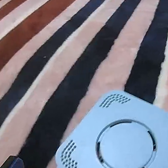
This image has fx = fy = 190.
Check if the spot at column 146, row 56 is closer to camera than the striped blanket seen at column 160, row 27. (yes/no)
Yes.
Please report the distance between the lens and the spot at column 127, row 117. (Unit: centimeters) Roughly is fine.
Approximately 13 centimeters.
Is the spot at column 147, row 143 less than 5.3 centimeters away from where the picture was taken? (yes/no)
No.
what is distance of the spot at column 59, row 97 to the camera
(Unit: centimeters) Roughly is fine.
Approximately 19 centimeters.
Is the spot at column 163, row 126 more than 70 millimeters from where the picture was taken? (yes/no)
Yes.
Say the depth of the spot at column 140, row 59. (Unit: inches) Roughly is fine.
Approximately 8 inches.
